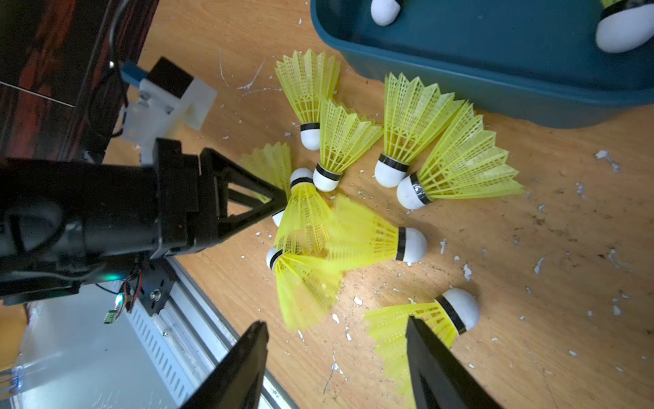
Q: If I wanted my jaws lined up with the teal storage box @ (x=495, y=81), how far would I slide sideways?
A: Right 97 mm.
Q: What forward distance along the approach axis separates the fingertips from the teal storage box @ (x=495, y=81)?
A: 89 mm.
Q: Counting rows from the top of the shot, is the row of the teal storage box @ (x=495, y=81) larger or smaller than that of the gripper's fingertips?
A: Smaller.
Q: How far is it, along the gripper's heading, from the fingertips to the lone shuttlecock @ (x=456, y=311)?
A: 50 mm.
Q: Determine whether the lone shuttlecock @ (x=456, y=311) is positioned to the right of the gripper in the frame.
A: Yes.
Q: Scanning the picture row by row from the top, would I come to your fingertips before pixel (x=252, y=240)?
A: No.
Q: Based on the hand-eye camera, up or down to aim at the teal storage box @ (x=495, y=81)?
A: Up.
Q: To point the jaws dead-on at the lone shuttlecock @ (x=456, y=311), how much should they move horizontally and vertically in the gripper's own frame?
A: Right 88 mm, then down 46 mm.
